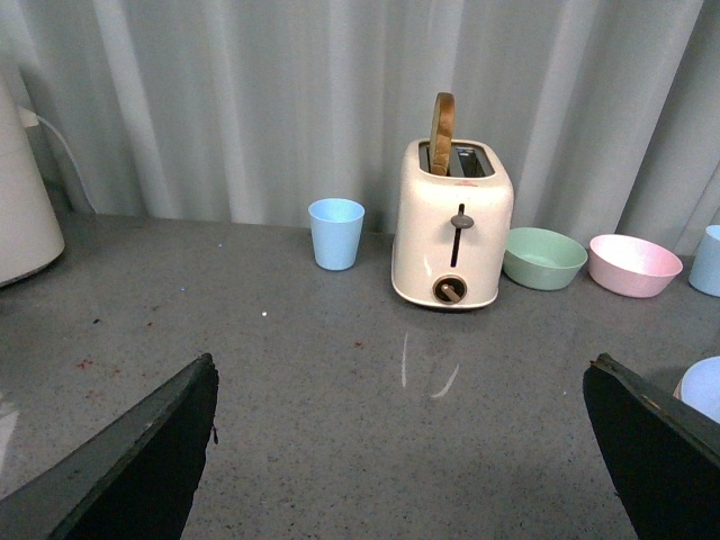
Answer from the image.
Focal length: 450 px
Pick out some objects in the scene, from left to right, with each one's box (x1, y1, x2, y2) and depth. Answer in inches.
- white kettle: [0, 73, 64, 287], 22.5 in
- blue cup: [308, 198, 364, 271], 23.5 in
- cream toaster: [392, 136, 514, 309], 19.4 in
- bread slice: [429, 92, 454, 177], 20.4 in
- green bowl: [503, 227, 588, 290], 27.5 in
- pink bowl: [588, 234, 683, 298], 26.9 in
- blue cup: [688, 225, 720, 297], 24.9 in

